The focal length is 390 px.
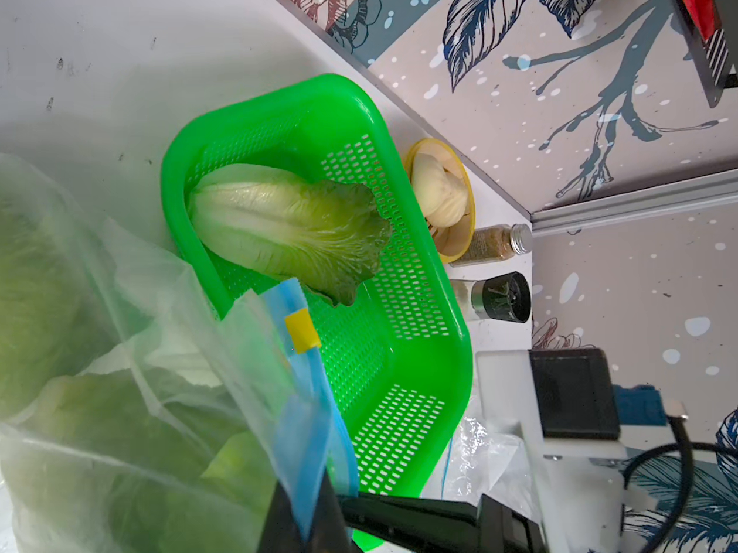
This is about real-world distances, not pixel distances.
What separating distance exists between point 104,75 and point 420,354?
1.481 feet

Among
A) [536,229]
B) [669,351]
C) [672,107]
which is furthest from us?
[536,229]

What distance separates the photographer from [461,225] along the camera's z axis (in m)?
0.62

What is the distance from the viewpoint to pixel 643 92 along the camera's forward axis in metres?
0.68

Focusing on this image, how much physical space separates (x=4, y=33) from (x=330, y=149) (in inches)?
12.26

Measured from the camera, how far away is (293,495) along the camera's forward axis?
81mm

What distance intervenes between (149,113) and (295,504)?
1.202 feet

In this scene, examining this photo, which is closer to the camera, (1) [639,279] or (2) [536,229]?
(1) [639,279]

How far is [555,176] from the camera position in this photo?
0.89 metres

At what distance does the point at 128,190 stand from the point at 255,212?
0.12 meters

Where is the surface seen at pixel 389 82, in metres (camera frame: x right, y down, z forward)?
(0.028, -0.296, 0.647)

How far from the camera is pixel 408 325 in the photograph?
529mm

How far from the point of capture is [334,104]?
401 mm

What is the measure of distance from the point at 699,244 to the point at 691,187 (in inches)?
3.91

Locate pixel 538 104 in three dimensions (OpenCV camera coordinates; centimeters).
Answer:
(27.2, -26.9, 70.6)

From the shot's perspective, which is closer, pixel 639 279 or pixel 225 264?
pixel 225 264

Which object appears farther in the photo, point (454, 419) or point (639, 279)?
point (639, 279)

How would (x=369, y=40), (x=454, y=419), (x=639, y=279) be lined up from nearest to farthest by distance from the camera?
(x=454, y=419) < (x=369, y=40) < (x=639, y=279)

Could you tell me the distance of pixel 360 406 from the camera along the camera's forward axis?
1.621 feet

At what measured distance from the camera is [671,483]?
0.75 m

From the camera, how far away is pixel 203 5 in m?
0.39

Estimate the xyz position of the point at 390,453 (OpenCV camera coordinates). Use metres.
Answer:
(0.018, 0.175, 0.439)

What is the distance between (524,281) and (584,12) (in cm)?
33.5
